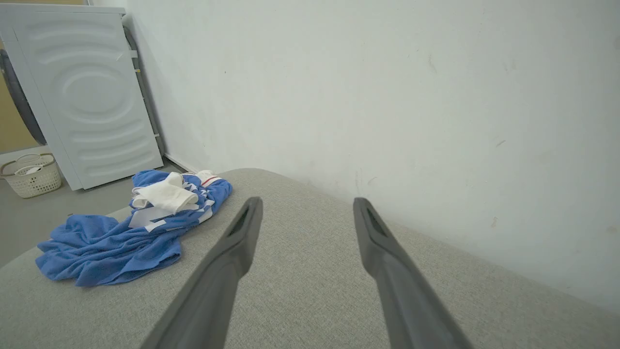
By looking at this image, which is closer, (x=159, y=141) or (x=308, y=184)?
(x=308, y=184)

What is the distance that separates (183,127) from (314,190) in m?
0.99

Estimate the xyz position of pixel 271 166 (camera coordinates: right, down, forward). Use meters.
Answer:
(-0.118, -0.022, 0.773)

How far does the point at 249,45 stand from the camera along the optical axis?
63.8 cm

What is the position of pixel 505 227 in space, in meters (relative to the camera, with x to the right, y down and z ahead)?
(0.306, 0.083, 0.360)

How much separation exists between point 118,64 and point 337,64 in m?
1.27

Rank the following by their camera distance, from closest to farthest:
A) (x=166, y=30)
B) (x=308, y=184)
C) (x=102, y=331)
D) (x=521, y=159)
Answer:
(x=102, y=331) → (x=521, y=159) → (x=308, y=184) → (x=166, y=30)

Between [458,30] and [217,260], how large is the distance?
15.98 inches

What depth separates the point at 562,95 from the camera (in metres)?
0.27

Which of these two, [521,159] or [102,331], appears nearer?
[102,331]

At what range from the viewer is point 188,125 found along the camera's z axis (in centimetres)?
114.6

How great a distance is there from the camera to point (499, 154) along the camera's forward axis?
0.34m

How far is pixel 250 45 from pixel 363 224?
2.222 feet

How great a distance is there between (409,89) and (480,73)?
0.335 ft

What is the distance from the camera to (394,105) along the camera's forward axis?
423 millimetres

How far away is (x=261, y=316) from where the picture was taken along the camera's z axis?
0.22 meters

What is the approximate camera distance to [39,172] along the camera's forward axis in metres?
1.26

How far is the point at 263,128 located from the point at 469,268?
0.61 m

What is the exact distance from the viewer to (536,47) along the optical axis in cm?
26.9

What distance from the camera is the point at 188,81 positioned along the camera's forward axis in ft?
3.18

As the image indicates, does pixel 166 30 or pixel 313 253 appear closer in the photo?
pixel 313 253

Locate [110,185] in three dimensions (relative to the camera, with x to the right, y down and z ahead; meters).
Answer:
(-1.147, 0.070, 1.368)

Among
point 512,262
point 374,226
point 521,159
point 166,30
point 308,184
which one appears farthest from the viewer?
point 166,30
